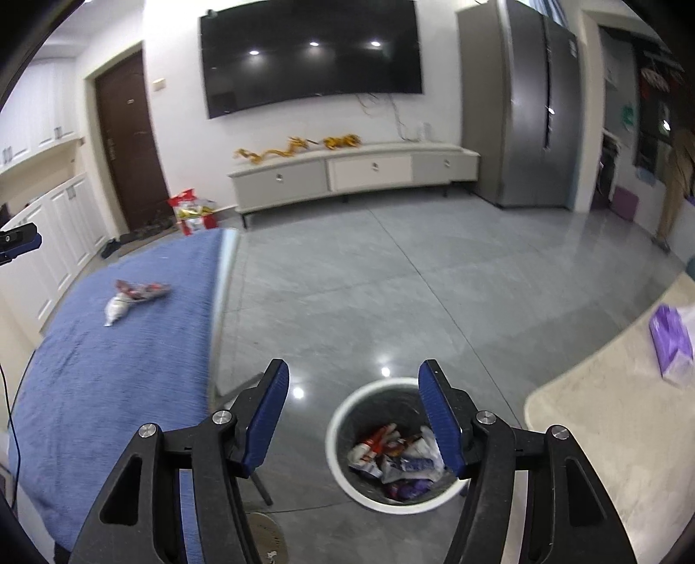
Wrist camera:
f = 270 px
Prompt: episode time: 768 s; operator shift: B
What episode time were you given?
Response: 768 s

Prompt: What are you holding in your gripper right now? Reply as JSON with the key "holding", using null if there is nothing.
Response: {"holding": null}

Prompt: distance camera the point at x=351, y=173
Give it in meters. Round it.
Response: Maybe 1.7 m.

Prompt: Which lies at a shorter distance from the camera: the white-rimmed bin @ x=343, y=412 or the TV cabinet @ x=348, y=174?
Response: It's the white-rimmed bin.

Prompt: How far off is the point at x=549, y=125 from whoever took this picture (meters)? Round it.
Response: Close to 1.3 m.

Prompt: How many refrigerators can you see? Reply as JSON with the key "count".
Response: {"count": 1}

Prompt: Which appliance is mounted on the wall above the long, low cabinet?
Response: A television

